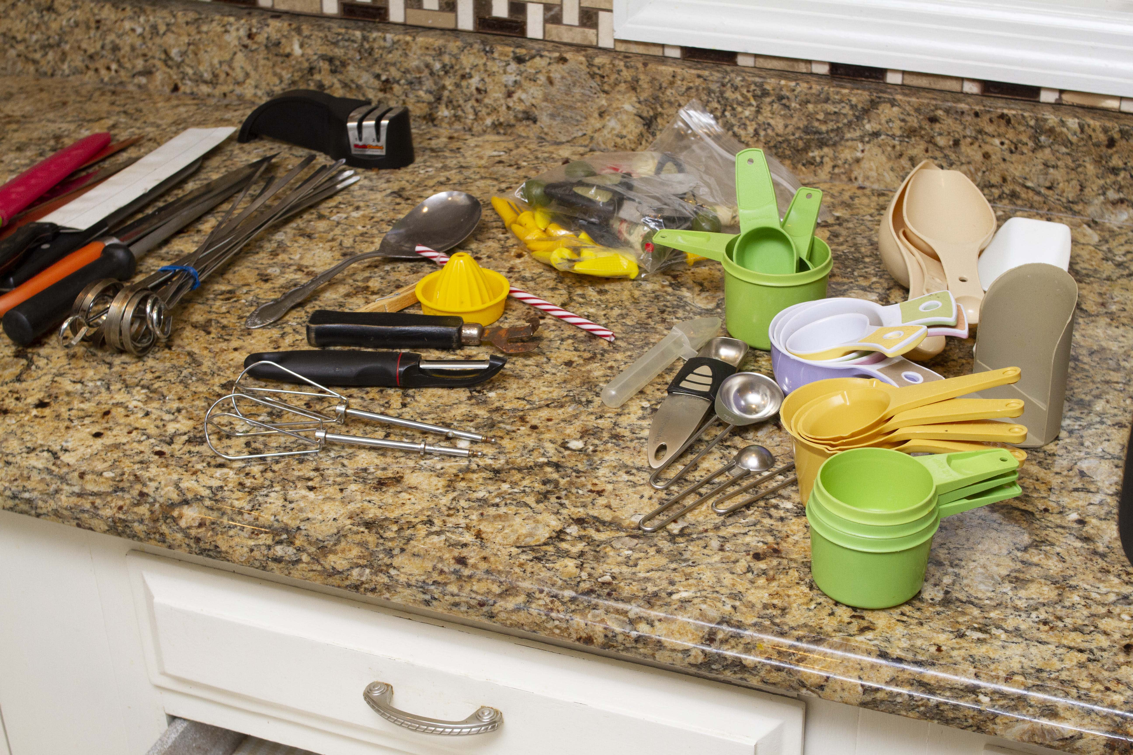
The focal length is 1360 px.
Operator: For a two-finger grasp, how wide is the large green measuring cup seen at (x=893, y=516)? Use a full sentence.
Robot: The real width of the large green measuring cup seen at (x=893, y=516) is roughly 92 mm.
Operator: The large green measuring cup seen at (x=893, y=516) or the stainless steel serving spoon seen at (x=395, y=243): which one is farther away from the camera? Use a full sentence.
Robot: In this photo, of the large green measuring cup seen at (x=893, y=516) and the stainless steel serving spoon seen at (x=395, y=243), the more distant one is the stainless steel serving spoon.
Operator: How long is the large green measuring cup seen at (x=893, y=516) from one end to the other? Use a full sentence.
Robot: Tip to tip, the large green measuring cup seen at (x=893, y=516) measures about 137 mm.
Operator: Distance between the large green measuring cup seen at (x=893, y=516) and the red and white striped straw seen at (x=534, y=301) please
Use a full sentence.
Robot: The straight-line distance between the large green measuring cup seen at (x=893, y=516) and the red and white striped straw seen at (x=534, y=301) is 410 mm.
